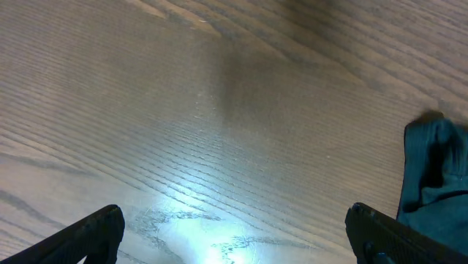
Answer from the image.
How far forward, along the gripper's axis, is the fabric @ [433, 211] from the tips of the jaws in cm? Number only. 12.0
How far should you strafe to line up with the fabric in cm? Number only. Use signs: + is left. -21.3
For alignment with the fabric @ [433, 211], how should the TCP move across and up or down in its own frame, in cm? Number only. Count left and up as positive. [-21.3, -11.6]
